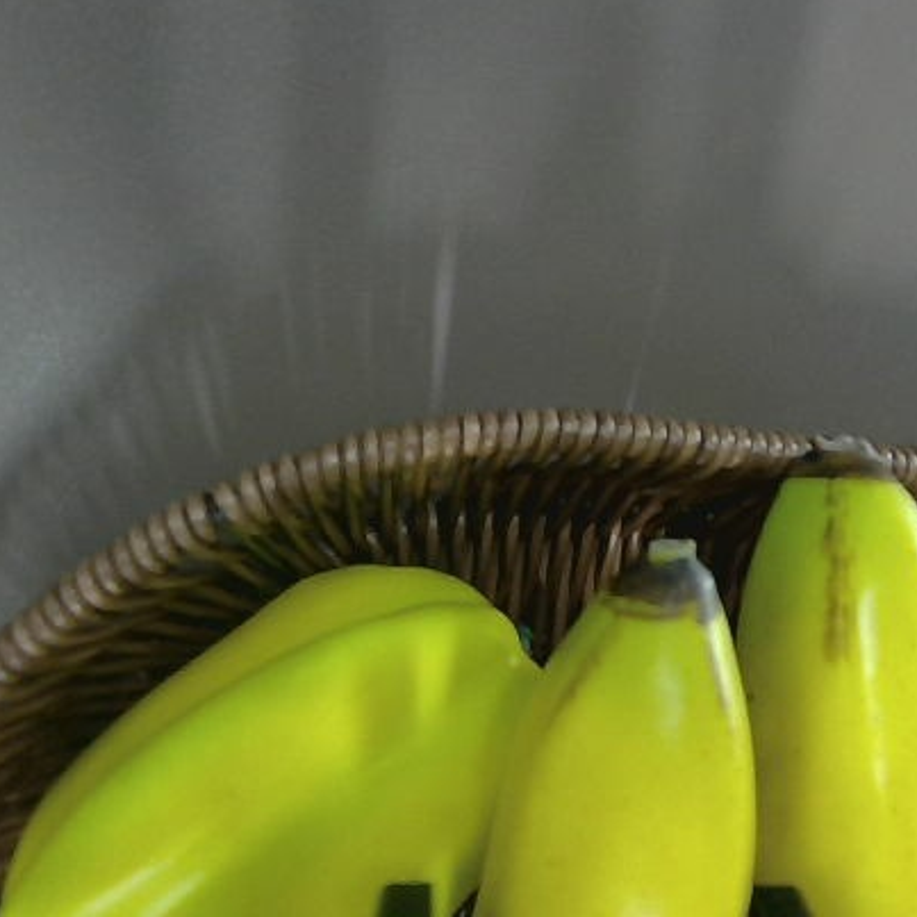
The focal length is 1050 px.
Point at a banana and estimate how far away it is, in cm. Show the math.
Position in the image: (624, 804)
Opposite edges: (519, 729), (747, 729)
Apparent size = 747 - 519 = 228 px
True size ≈ 3.1 cm
Distance from the camera = focal length · true size / apparent size = 1050 · 3.1 / 228 = 14.3 cm
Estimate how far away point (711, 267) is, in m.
0.22
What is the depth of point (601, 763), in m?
0.14
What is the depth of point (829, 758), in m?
0.15
